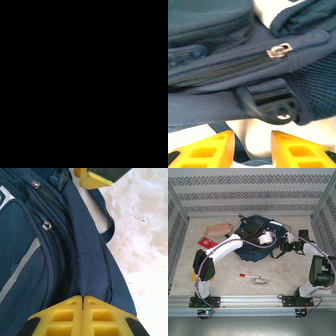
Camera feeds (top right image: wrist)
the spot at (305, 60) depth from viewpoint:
9.5 cm.
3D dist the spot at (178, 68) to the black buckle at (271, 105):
6.6 cm.
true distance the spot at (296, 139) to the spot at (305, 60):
5.3 cm.
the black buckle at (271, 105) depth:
7.6 cm.
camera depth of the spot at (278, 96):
8.2 cm.
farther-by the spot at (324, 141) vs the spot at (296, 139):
7.7 cm.
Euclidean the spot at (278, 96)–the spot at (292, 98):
0.8 cm.
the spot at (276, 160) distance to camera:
7.8 cm.
